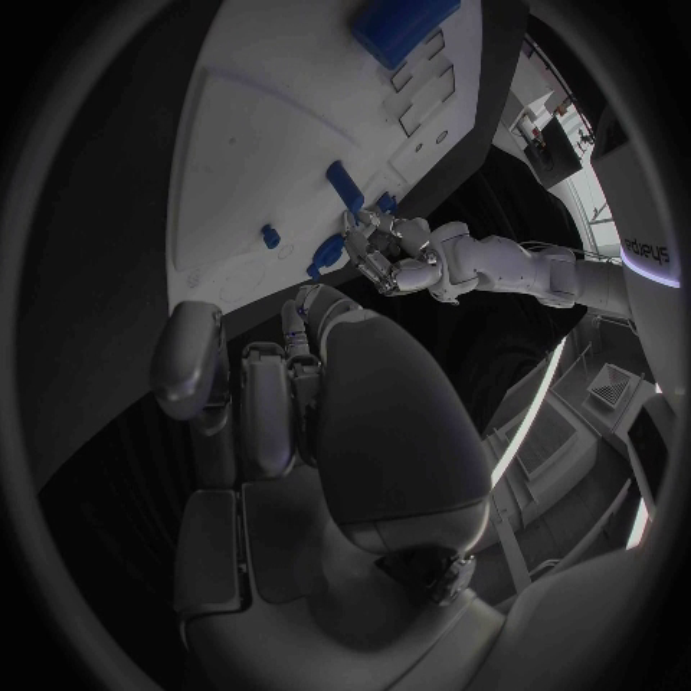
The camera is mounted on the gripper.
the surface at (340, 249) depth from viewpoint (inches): 12.4
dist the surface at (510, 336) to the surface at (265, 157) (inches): 59.5
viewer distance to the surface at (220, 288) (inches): 7.3
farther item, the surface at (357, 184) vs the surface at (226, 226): surface at (357, 184)
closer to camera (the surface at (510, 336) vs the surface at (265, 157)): surface at (265, 157)
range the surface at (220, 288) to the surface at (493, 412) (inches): 63.3
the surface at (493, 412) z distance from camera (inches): 44.2
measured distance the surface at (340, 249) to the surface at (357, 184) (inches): 4.5
